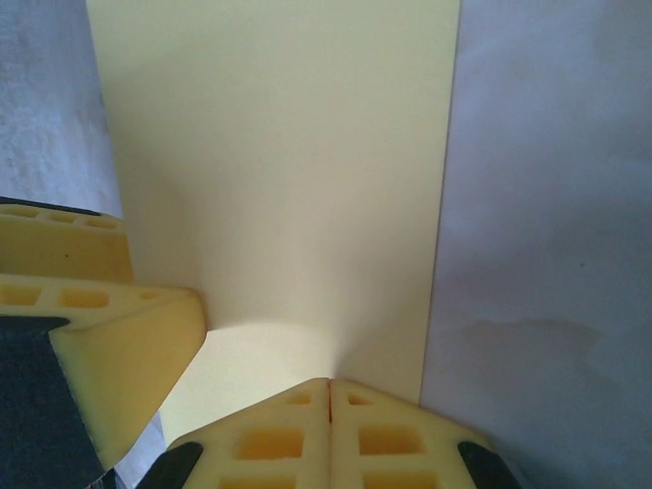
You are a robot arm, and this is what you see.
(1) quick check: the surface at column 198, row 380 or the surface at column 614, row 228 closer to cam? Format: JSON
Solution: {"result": "surface at column 614, row 228"}
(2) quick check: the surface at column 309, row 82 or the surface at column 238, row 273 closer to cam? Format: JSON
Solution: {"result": "surface at column 309, row 82"}
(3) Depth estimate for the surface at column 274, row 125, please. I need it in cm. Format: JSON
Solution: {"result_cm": 8.2}
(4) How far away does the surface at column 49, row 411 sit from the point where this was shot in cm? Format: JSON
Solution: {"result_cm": 7.7}
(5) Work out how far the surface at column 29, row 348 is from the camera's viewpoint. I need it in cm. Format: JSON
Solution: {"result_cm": 7.2}
